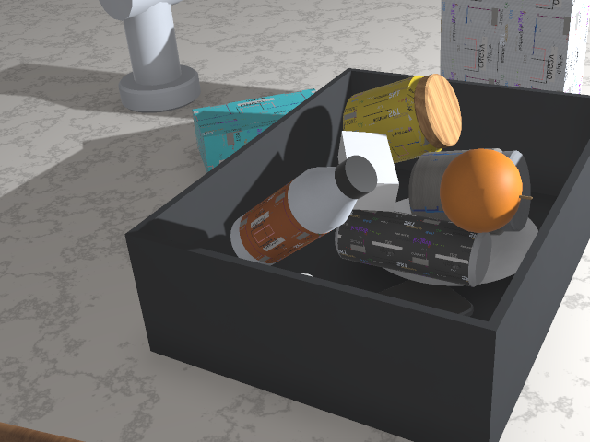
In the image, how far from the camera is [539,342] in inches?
24.99

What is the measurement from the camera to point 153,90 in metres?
1.145

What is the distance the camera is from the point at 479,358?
1.640ft

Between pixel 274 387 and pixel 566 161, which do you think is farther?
pixel 566 161

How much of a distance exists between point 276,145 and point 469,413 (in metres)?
0.360

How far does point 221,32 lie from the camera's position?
148.9 cm

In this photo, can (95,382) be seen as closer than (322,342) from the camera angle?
No

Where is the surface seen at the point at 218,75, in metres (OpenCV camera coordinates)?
(-0.126, -0.240, 1.284)

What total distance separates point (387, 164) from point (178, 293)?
0.767 ft

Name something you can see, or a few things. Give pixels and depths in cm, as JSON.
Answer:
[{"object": "block", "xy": [382, 163], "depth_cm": 72.6}, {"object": "can", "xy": [415, 246], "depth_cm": 68.2}]

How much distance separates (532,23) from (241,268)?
0.528m

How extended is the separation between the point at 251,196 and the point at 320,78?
0.514m

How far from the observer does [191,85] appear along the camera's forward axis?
3.840ft

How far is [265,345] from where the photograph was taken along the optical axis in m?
0.600

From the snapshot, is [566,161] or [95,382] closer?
[95,382]

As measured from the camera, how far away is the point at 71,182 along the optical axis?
3.221 feet

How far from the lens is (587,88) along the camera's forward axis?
1.111 m

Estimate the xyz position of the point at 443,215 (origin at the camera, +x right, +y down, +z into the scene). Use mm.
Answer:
(140, -6, 737)
